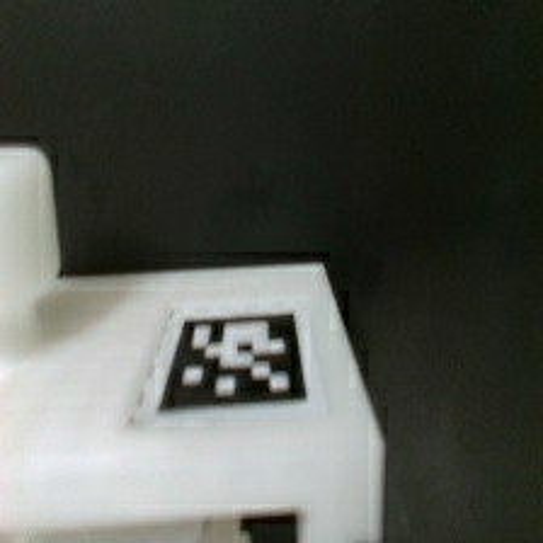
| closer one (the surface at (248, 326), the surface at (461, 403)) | The surface at (248, 326) |
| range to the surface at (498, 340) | 94 millimetres |
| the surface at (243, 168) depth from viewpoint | 84 millimetres |
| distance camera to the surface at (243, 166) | 84 millimetres |
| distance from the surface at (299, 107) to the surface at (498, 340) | 59 millimetres |
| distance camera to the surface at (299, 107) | 82 millimetres |
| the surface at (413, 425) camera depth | 97 millimetres |
